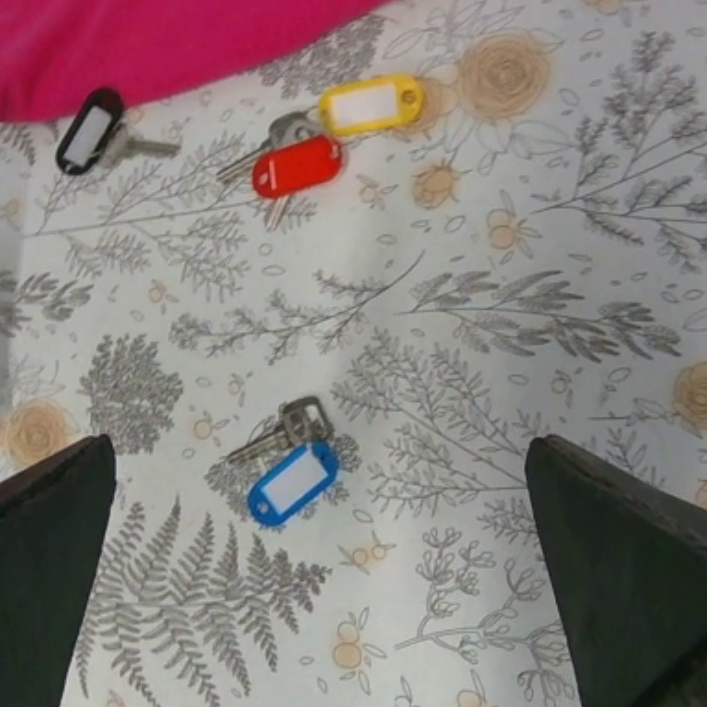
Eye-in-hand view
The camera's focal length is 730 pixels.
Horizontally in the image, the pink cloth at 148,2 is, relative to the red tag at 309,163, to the left.
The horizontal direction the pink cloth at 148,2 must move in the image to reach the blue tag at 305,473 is right.
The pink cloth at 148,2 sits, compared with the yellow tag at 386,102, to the left in the photo.
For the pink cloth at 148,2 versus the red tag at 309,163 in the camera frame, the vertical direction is up.
